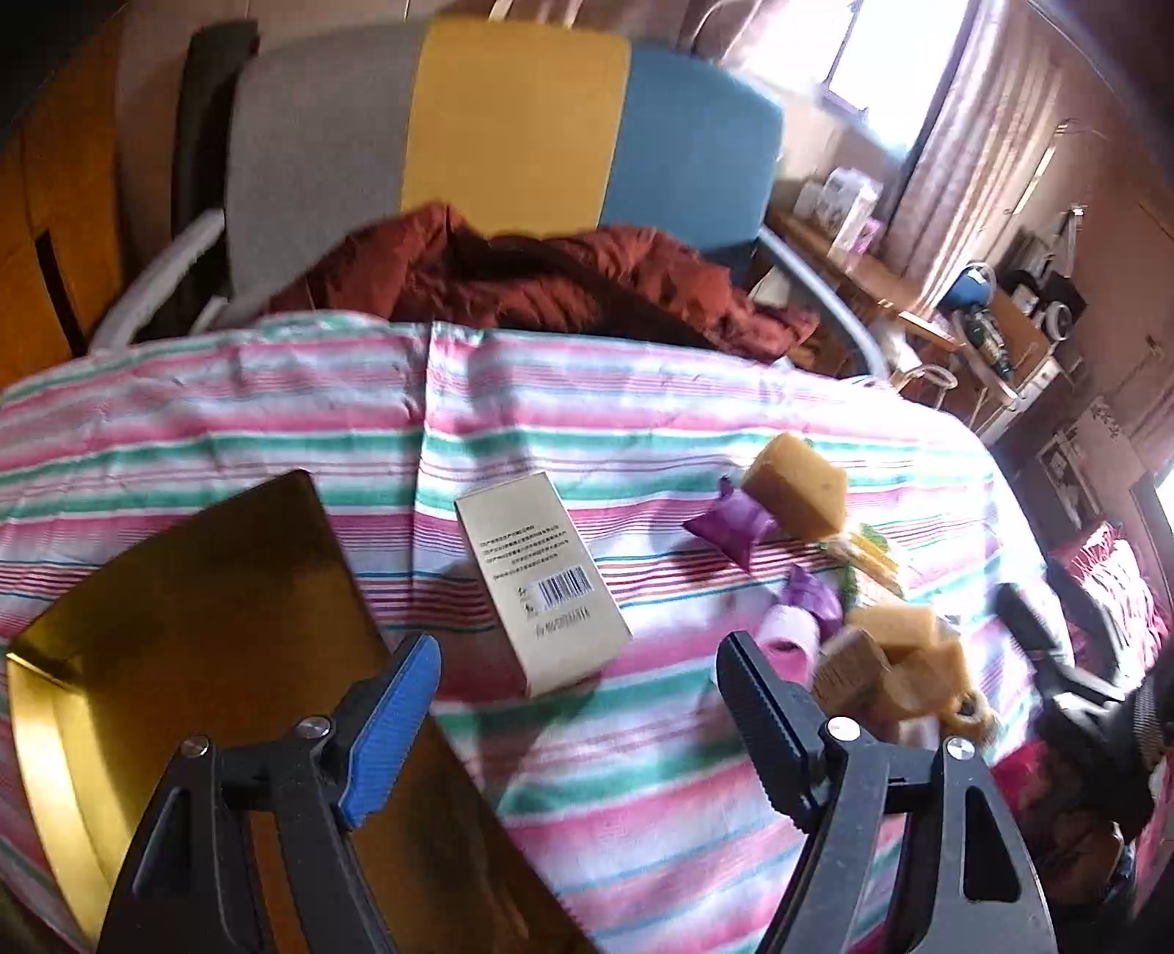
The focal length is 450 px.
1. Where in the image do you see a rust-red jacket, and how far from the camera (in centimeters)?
(528, 272), 45 cm
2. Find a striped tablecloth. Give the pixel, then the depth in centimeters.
(660, 441), 35 cm
